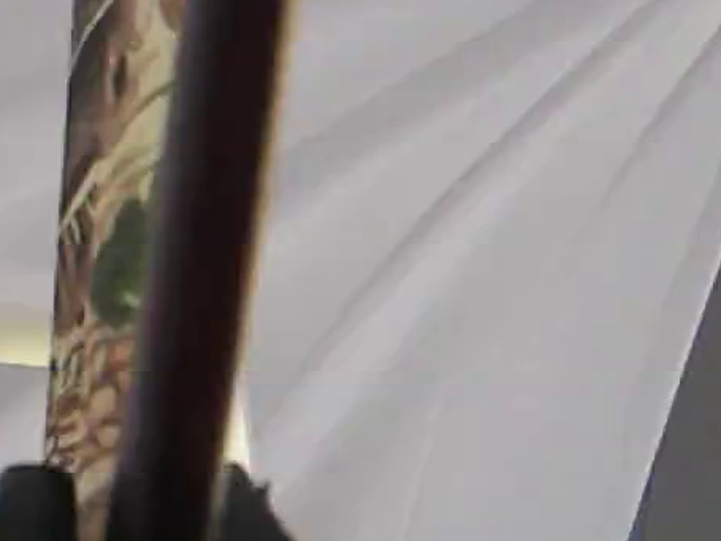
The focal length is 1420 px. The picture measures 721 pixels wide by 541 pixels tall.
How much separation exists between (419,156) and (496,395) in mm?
257

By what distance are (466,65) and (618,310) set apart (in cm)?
29.8

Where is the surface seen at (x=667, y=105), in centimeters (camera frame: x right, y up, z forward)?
(28.1, 15.5, 141.4)

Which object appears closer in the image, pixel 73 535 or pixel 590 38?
pixel 73 535

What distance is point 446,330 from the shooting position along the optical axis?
1.405 meters

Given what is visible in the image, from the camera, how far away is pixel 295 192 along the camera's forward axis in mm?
1320

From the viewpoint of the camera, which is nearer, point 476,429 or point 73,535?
point 73,535

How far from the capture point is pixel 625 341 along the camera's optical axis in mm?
1478

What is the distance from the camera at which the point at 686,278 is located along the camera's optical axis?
58.11 inches

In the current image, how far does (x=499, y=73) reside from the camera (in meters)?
1.352

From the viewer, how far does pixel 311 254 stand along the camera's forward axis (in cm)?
134.1

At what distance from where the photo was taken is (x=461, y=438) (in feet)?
4.728

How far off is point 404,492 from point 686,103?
45.4 centimetres

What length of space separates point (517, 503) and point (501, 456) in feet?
0.184

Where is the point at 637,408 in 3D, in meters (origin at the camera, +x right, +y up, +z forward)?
(0.269, -0.136, 1.508)

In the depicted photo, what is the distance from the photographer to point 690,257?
1.471 m

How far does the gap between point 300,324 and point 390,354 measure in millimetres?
96

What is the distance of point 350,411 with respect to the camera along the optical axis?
139.2cm

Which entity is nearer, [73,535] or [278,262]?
[73,535]

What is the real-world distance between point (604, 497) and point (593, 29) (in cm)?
47.6

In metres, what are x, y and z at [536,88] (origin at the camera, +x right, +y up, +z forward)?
(0.159, 0.168, 1.366)
